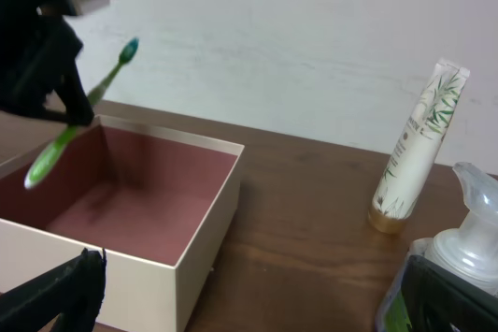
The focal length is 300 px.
Would the lotion tube be right of centre in a horizontally flipped copy of this image?
Answer:
no
Would the lotion tube sit on the left once the photo is rotated through 180 degrees?
Answer:
yes
